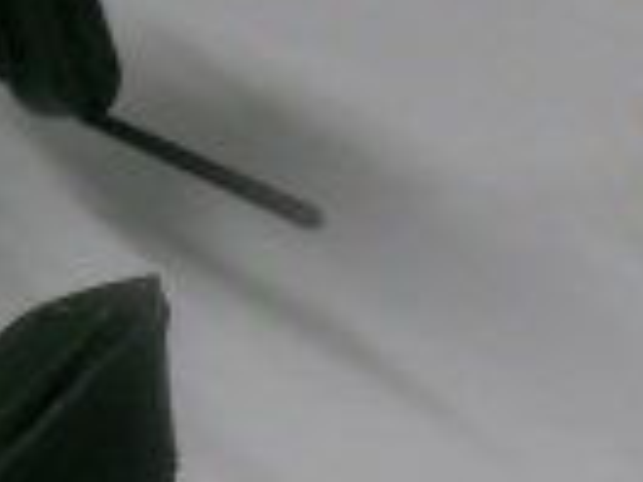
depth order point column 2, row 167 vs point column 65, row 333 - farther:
point column 2, row 167
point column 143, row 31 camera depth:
53.0 centimeters
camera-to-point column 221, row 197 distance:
38.8 centimeters
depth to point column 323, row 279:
33.6 centimeters
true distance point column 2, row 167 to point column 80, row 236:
6.7 centimeters
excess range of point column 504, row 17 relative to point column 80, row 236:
13.3 centimeters
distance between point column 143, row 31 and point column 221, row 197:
17.2 centimeters
